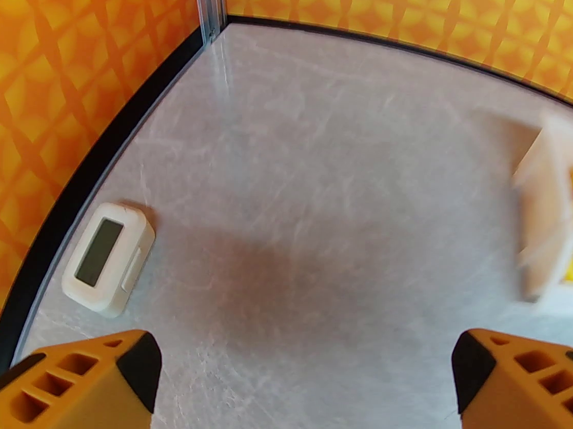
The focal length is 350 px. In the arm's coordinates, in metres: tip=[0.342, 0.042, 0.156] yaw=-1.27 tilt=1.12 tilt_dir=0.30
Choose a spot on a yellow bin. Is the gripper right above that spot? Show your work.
Yellow bin: pixel (540, 211)
Going straight down, the gripper lands at: (279, 375)
Gap right in the picture ≈ 0.218 m
Gap up in the picture ≈ 0.095 m
Picture right, in the arm's axes = (cos(yaw), sin(yaw)) = (cos(-1.27), sin(-1.27)) = (0.296, -0.955)
Picture up, in the arm's axes = (-sin(yaw), cos(yaw)) = (0.955, 0.296)
Move = gap right × picture right + gap up × picture up = 0.218 × (0.296, -0.955) + 0.095 × (0.955, 0.296) = (0.155, -0.180) m
Goal = tip + move = (0.342, 0.042) + (0.155, -0.180) = (0.497, -0.138) m
Distance to move = √(0.155² + (-0.180)²) = 0.238 m
Lined up (within 0.02 m)? 0.238 ≥ 0.02, so no
